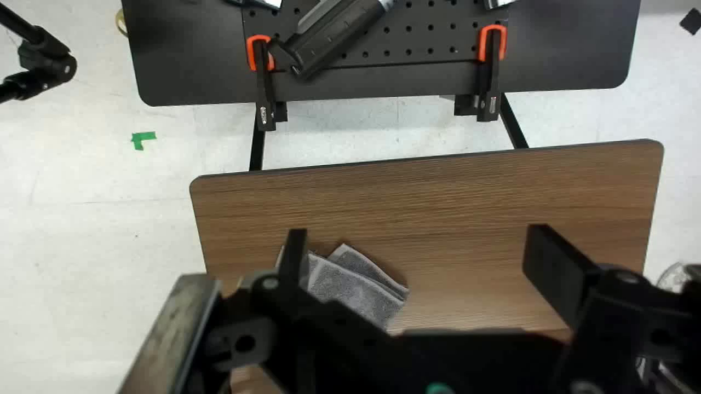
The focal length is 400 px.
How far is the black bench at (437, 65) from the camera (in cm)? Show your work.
True size ≈ 61.1 cm
Endpoints: (133, 65), (629, 65)
Apparent size = 629 − 133 = 496 px
Depth = focal length × true size / apparent size = 400 × 61.1 / 496 = 49.3 cm
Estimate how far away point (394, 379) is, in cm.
7.1
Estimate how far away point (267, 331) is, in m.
0.109
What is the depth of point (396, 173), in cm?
54.2
